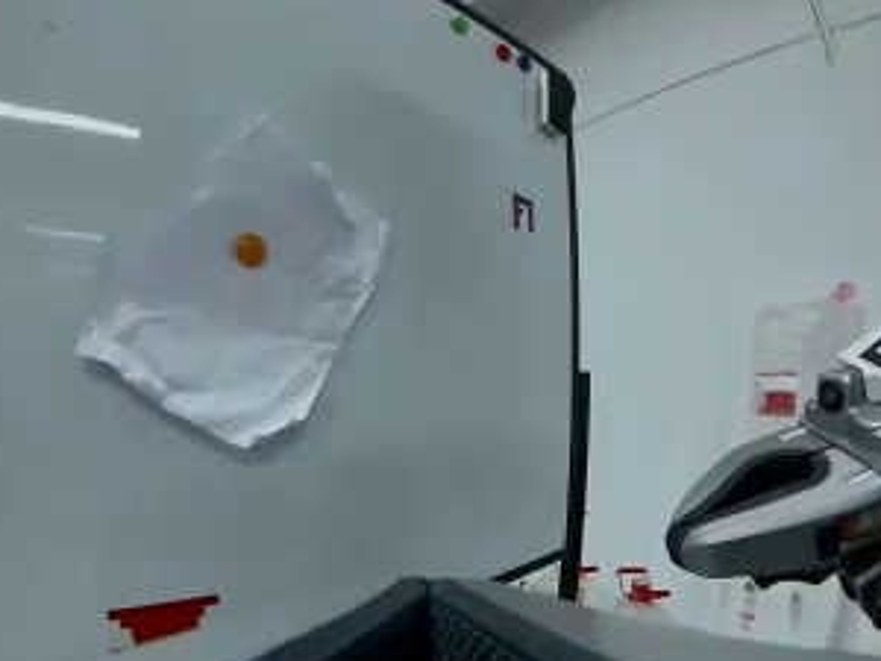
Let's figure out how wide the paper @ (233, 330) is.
0.219m
